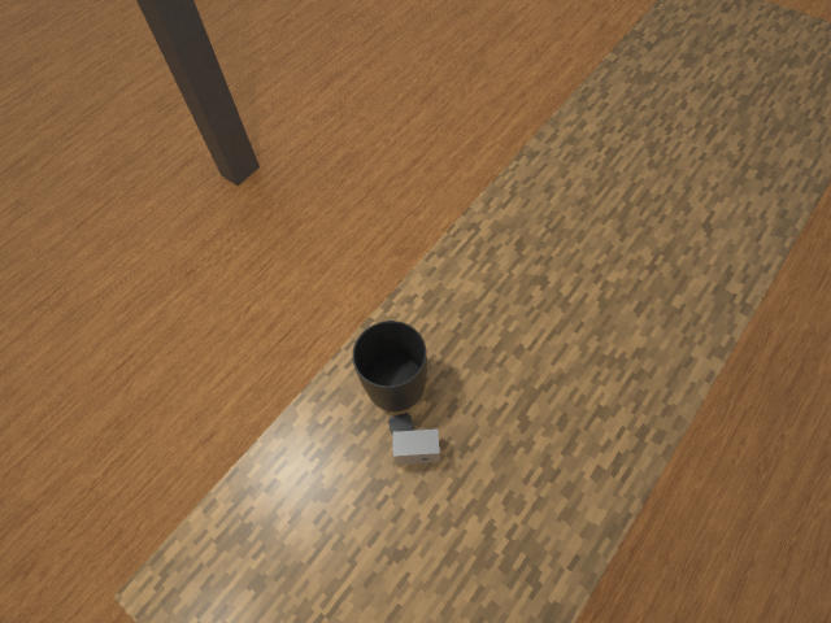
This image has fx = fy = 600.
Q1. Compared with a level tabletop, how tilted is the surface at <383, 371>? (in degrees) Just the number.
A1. 0

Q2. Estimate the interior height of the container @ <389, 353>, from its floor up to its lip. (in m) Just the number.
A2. 0.12

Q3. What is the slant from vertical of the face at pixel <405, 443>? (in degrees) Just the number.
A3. 90

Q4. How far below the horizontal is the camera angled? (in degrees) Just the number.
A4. 60

